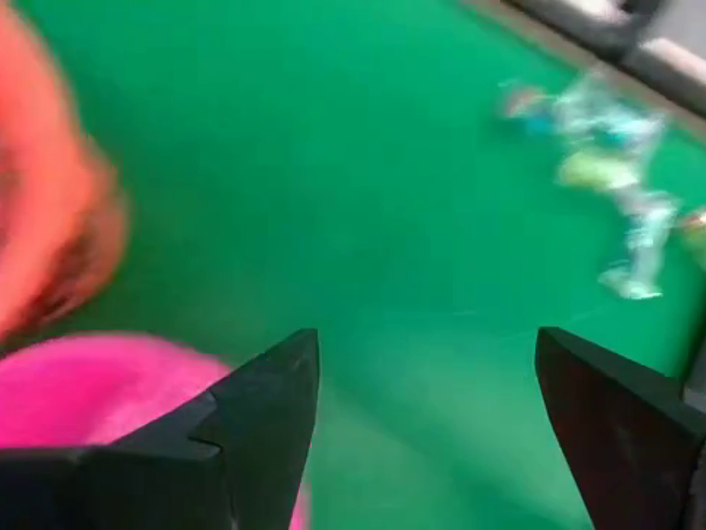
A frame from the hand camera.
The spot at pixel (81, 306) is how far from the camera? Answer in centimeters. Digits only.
30.4

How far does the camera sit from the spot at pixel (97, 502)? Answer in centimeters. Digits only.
3.8

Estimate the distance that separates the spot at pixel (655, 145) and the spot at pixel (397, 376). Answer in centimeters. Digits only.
25.3

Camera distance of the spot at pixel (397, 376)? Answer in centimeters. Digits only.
31.2

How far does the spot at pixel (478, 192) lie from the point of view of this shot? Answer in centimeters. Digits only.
32.6

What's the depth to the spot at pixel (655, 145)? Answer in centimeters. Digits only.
33.6

